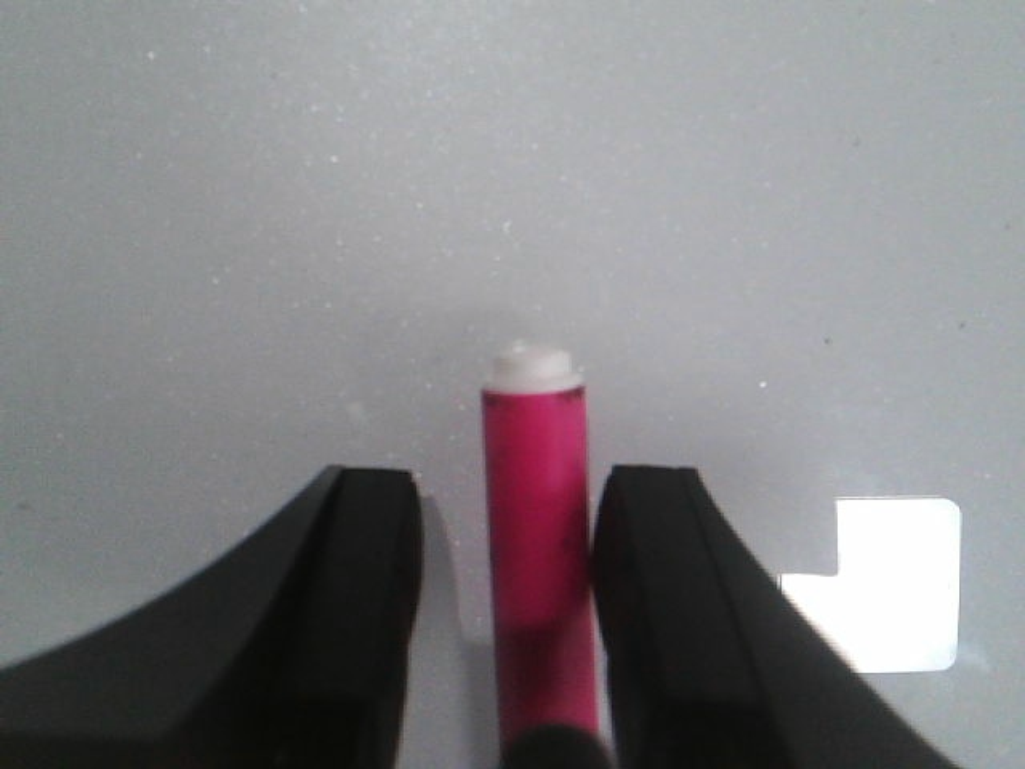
The pink marker is approximately 0.6 inches in width.
Based on the photo, the length of the pink marker is estimated at 2.2 inches.
